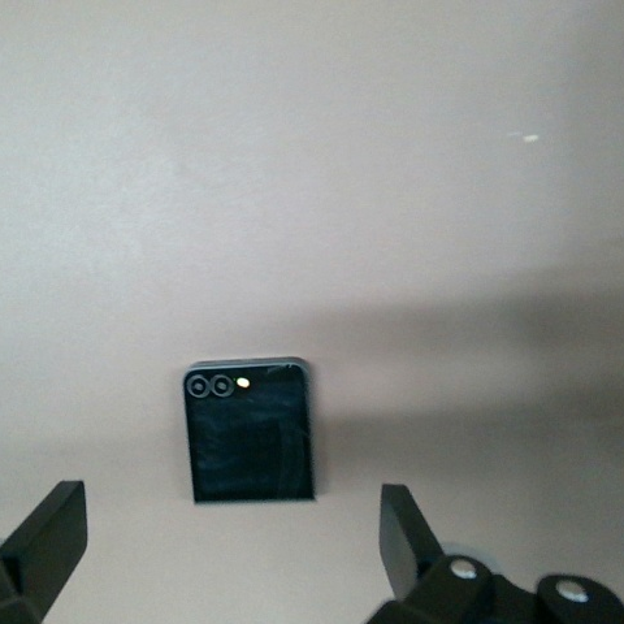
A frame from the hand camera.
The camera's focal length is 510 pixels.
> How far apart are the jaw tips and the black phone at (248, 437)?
126mm
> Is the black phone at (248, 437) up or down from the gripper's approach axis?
down
